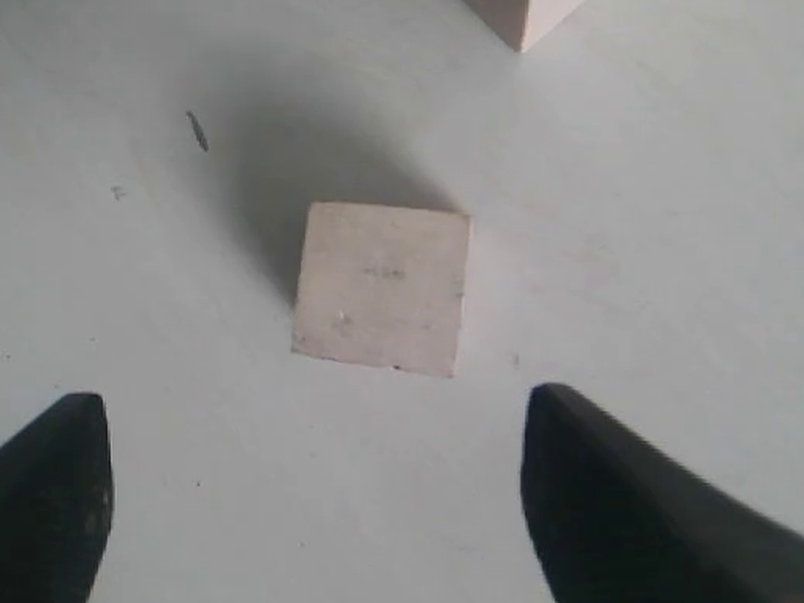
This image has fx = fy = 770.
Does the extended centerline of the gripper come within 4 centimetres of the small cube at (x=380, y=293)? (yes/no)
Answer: Yes.
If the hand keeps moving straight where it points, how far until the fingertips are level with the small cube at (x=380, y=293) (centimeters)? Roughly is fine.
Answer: 6 centimetres.
